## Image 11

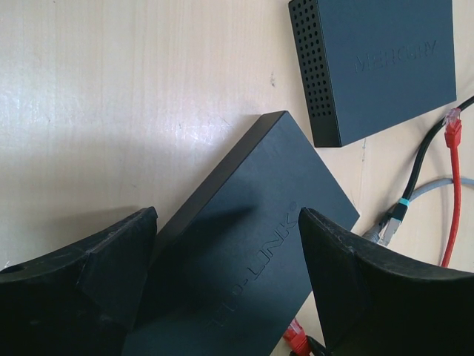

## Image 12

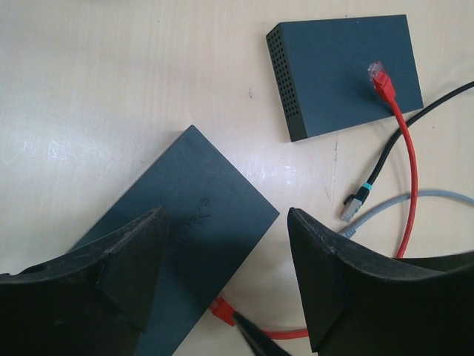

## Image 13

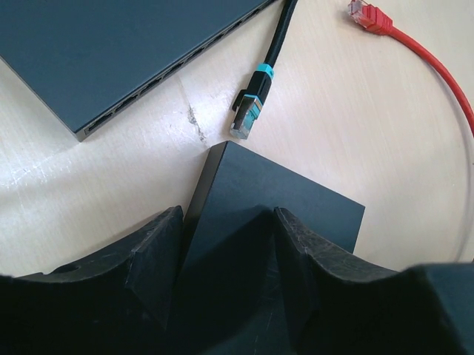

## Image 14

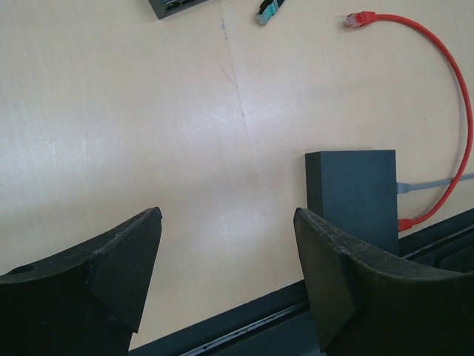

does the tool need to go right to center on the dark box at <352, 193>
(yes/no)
yes
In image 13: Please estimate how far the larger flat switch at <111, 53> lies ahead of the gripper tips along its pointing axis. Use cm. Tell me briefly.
About 3.4 centimeters, forward only.
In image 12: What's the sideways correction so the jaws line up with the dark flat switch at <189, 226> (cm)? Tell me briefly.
Close to 2.8 centimeters left.
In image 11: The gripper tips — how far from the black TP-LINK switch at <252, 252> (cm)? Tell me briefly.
roughly 2.7 centimeters
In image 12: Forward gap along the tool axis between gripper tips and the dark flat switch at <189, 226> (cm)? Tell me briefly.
Roughly 2.3 centimeters ahead of the tips.
